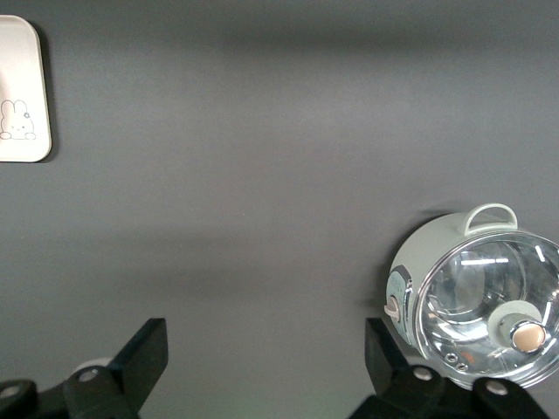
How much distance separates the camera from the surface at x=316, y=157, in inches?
21.9

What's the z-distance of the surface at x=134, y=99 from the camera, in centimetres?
54.0

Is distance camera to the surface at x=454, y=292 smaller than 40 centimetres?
no

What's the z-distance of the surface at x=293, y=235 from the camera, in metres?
0.581

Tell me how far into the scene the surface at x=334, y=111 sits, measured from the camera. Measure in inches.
21.3

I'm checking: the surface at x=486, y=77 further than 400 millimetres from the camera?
yes

